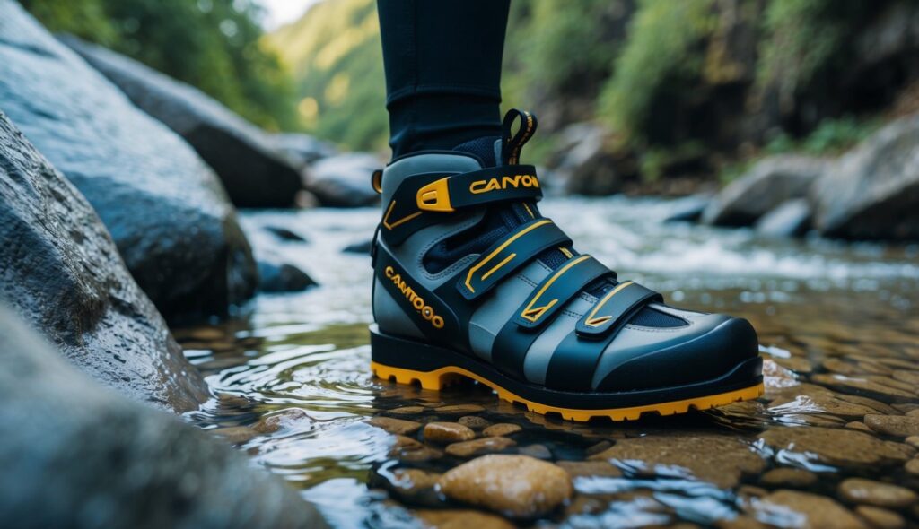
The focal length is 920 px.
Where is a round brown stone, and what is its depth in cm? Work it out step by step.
Location: (687, 455)
Endpoints: (591, 455), (765, 463)
Apparent size = √((765 − 591)² + (463 − 455)²) = 174 px
Physical size ≈ 10.8 cm
Depth = focal length × physical size / apparent size = 920 × 10.8 / 174 = 57.1 cm
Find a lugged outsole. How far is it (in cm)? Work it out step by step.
Location: (566, 413)
Endpoints: (373, 372), (762, 394)
Apparent size = √((762 − 373)² + (394 − 372)²) = 390 px
Physical size ≈ 27.8 cm
Depth = focal length × physical size / apparent size = 920 × 27.8 / 390 = 65.6 cm
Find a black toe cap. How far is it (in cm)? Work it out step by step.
Location: (685, 360)
Endpoints: (597, 387), (757, 338)
Apparent size = √((757 − 597)² + (387 − 338)²) = 167 px
Physical size ≈ 11.6 cm
Depth = focal length × physical size / apparent size = 920 × 11.6 / 167 = 63.9 cm
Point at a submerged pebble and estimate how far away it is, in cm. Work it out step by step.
Location: (508, 485)
Endpoints: (441, 481), (573, 489)
Apparent size = √((573 − 441)² + (489 − 481)²) = 132 px
Physical size ≈ 7.5 cm
Depth = focal length × physical size / apparent size = 920 × 7.5 / 132 = 52.3 cm
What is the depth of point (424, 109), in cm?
76.9
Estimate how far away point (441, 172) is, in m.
0.753
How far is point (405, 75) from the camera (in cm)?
76.5
